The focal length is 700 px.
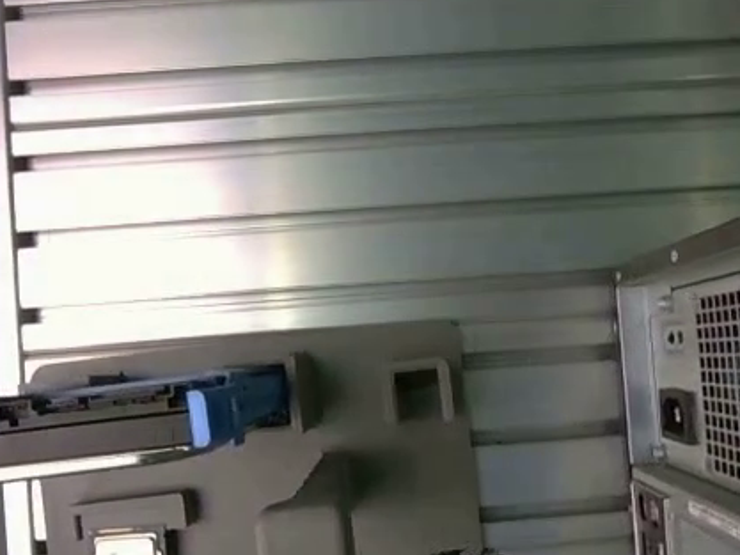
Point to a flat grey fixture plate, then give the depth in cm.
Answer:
(366,490), 34.7 cm

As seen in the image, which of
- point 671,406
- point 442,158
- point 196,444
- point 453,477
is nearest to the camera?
point 196,444

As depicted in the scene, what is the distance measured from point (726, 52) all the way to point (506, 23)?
0.388 ft

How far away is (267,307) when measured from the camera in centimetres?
36.3

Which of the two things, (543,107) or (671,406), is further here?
(543,107)

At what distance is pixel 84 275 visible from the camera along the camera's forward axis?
0.369 metres

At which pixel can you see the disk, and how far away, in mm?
(100,417), 209 mm

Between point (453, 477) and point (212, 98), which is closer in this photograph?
point (453, 477)

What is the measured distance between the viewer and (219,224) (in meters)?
0.369

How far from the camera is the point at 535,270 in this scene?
36.1 centimetres

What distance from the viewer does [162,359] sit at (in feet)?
1.174

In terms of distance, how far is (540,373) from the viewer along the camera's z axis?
0.355 metres

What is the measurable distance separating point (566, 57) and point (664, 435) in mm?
200

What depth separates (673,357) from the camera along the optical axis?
316 millimetres

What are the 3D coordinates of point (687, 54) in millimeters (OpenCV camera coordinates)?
(168, -118, 370)

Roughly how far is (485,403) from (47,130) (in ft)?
0.872

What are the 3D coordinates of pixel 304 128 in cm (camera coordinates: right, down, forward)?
(-3.3, -7.6, 37.3)

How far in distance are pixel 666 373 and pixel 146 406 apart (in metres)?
0.238

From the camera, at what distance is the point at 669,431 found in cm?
31.7
